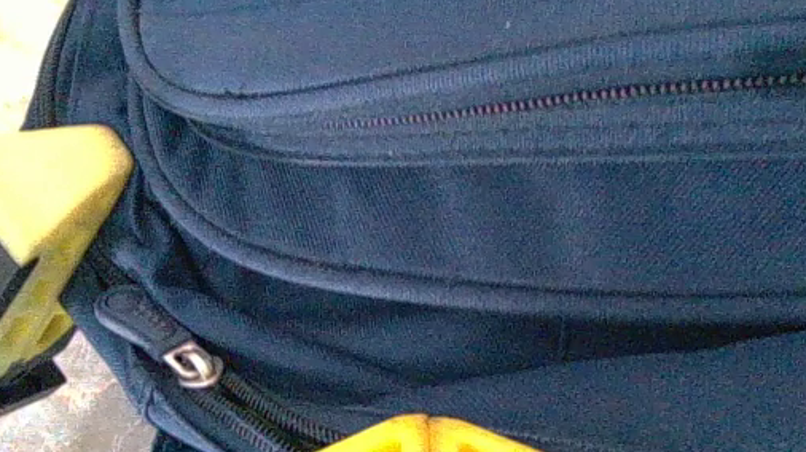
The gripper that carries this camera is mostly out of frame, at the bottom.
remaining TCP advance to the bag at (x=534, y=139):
43 millimeters
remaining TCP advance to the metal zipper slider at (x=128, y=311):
60 millimeters
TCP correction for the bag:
right: 18 millimeters; up: 34 millimeters
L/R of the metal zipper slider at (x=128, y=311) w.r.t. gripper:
left
